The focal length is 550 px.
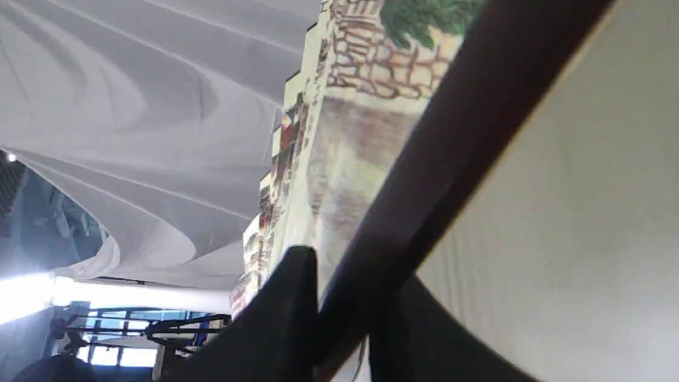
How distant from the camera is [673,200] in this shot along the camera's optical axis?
221 mm

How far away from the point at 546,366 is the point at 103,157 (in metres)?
2.018

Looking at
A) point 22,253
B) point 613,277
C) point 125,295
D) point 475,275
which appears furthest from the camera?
point 22,253

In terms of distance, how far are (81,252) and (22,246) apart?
2.864 feet

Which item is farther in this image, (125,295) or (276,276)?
(125,295)

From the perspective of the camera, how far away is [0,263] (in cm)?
502.1

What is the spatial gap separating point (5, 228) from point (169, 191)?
3.586 meters

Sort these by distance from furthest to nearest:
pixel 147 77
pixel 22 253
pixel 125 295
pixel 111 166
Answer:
pixel 22 253 > pixel 111 166 > pixel 147 77 > pixel 125 295

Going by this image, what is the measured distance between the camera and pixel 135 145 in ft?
6.421

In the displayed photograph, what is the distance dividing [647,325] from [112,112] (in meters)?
1.803

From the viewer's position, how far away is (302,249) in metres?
0.117

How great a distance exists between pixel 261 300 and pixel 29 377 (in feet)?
13.288

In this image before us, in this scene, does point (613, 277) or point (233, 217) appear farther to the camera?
point (233, 217)

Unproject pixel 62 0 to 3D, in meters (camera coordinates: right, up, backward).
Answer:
(-0.678, 0.465, -1.332)

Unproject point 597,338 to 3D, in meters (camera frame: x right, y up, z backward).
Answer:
(0.117, -0.066, -0.255)

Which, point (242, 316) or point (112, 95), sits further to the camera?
point (112, 95)

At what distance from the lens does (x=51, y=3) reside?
134.5 centimetres

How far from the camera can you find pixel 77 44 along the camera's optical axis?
147.5 cm

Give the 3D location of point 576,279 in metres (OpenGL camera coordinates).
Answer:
(0.115, -0.043, -0.271)

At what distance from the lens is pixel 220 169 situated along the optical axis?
2.082 meters

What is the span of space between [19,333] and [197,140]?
4.493 meters

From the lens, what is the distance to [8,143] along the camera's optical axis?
1955 mm

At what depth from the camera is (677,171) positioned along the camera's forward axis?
220 millimetres
